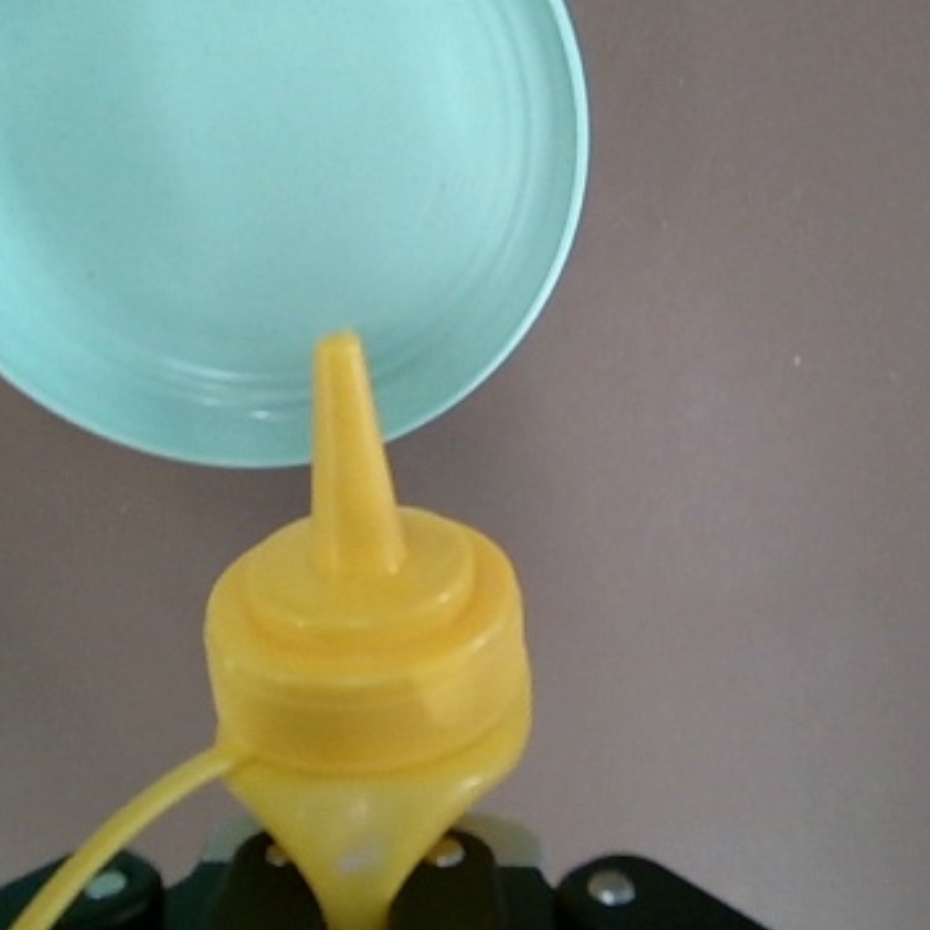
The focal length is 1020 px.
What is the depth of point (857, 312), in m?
0.347
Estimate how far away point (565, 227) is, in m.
0.296
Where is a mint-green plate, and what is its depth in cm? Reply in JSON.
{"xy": [219, 85], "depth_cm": 29.2}
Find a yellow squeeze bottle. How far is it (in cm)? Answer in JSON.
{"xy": [364, 641], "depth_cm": 10.5}
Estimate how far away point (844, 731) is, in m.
0.449
